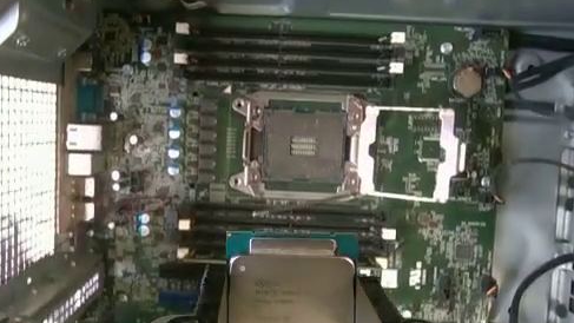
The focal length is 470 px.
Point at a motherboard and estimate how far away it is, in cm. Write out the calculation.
Location: (297, 126)
Opposite edges: (110, 172), (490, 181)
Apparent size = √((490 - 110)² + (181 - 172)²) = 380 px
True size ≈ 27.4 cm
Depth = focal length · true size / apparent size = 470 · 27.4 / 380 = 33.9 cm
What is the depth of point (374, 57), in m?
0.33
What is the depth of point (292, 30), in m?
0.33
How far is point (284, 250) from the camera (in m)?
0.16
